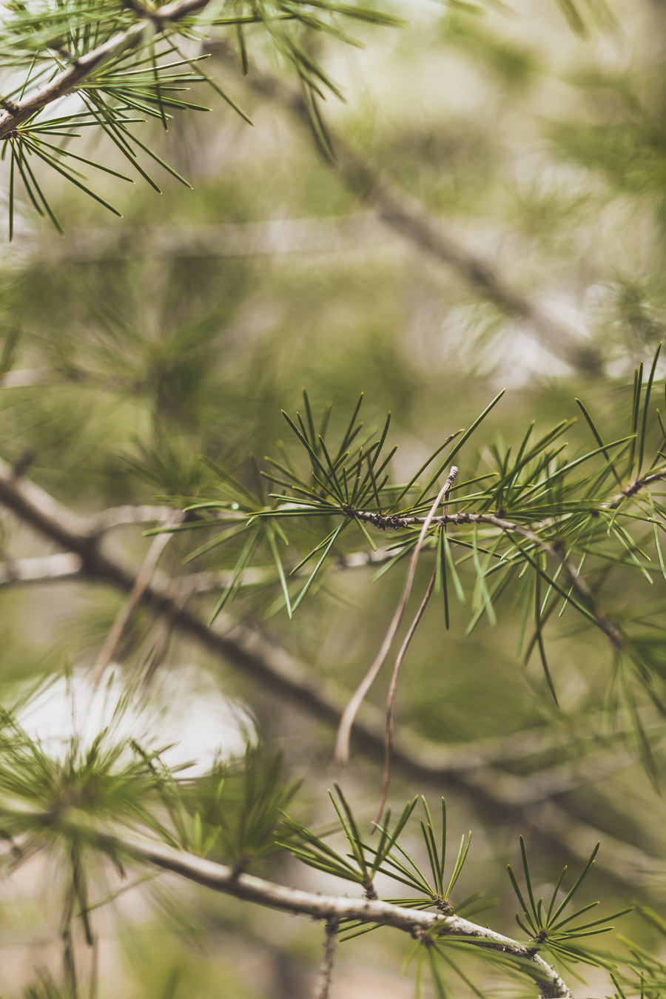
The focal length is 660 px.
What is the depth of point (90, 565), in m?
0.327
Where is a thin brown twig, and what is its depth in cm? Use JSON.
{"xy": [389, 633], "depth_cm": 18.0}
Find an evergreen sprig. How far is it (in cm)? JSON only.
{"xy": [554, 916], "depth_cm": 17.2}
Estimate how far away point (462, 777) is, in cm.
44.2
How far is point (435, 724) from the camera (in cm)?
44.3
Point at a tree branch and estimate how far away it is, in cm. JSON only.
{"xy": [425, 228], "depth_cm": 44.0}
